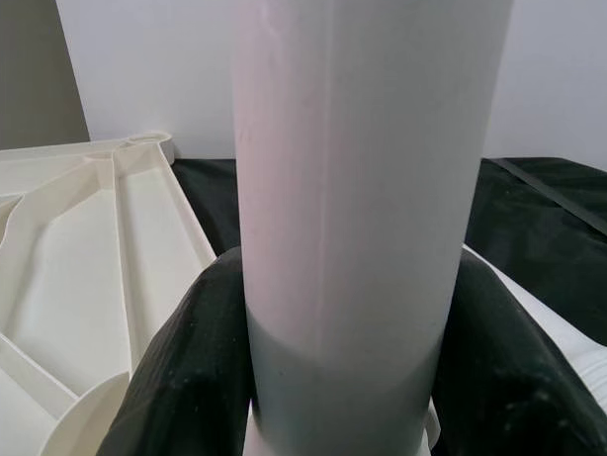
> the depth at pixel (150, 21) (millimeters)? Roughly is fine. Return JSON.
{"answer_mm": 411}
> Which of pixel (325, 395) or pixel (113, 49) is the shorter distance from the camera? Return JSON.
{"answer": "pixel (325, 395)"}
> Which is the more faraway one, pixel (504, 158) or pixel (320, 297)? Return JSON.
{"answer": "pixel (504, 158)"}
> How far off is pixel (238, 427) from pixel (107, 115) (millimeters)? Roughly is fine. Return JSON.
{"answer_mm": 472}
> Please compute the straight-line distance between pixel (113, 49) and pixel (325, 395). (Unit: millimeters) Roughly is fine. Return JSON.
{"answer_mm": 473}
